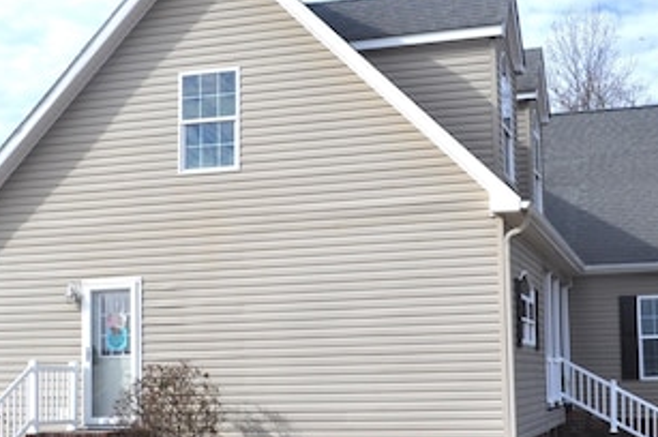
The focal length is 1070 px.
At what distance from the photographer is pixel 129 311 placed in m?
14.7

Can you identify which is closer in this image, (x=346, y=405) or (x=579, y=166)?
(x=346, y=405)

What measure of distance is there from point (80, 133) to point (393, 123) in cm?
455

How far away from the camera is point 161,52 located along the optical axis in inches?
589

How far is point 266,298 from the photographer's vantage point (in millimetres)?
13999

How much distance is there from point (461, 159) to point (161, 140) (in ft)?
14.0

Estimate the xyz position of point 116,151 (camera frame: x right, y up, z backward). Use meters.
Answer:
(-2.92, 0.93, -14.96)

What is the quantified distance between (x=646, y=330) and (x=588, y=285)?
4.39 feet

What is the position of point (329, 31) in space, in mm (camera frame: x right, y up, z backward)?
(6, 2409, -13880)

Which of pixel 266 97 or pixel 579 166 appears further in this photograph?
pixel 579 166

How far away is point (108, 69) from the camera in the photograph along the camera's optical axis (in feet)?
49.6

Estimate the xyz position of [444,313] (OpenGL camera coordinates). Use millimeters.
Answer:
(1435, -1181, -13131)

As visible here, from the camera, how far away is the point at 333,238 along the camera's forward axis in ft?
45.3

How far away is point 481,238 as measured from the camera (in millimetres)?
13059

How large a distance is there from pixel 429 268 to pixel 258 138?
2.98 metres

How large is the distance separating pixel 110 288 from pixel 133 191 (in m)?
1.36

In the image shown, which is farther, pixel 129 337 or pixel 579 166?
pixel 579 166

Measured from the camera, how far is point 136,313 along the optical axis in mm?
14547

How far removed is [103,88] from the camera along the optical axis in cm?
1511

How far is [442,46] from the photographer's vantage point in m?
15.0

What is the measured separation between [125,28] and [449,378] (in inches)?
257
